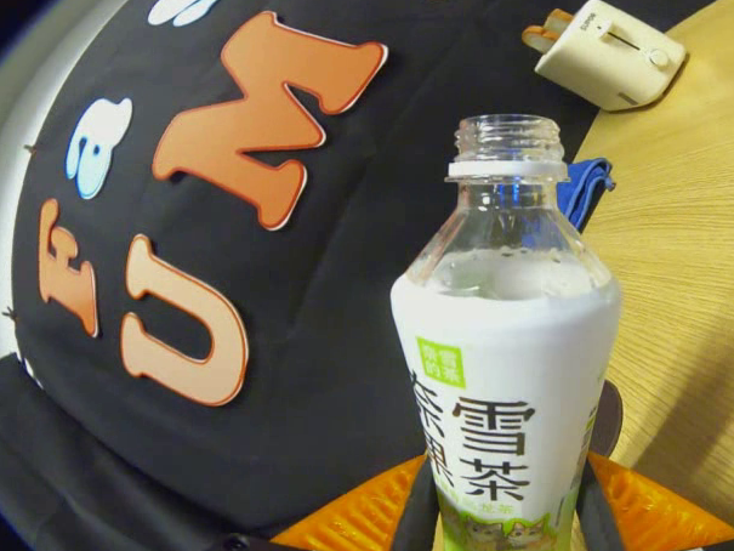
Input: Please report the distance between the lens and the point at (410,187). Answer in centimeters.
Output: 57.2 cm or so.
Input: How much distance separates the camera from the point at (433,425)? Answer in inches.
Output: It's about 3.7 in away.
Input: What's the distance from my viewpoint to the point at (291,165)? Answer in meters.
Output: Close to 0.573 m.
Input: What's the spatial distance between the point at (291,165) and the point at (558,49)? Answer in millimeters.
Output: Just about 410 mm.
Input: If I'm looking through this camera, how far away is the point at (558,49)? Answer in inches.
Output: Close to 13.5 in.
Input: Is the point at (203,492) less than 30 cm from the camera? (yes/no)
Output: no
